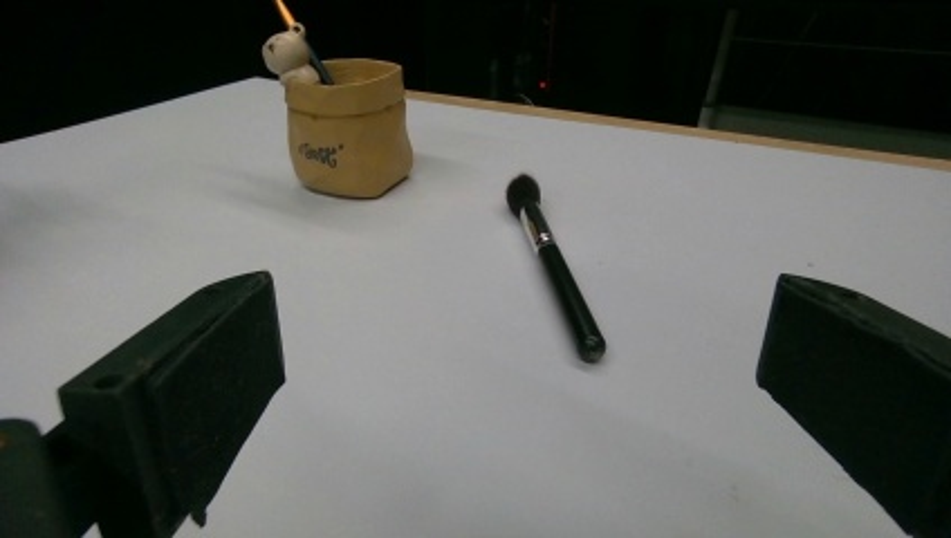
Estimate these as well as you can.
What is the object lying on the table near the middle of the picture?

It is a makeup brush with a black handle and dark bristles.

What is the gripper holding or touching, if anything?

Nothing; it is open and empty.

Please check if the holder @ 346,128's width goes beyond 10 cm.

No

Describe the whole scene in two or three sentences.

A white tabletop holds a black-handled makeup brush and, farther back on the left, a tan pot-like holder with a small pale figure on its rim and slim items standing in it. Two dark gripper fingers reach in from the left and right edges. The background beyond the table is very dark.

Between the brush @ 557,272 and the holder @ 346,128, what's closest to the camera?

That would be the brush.

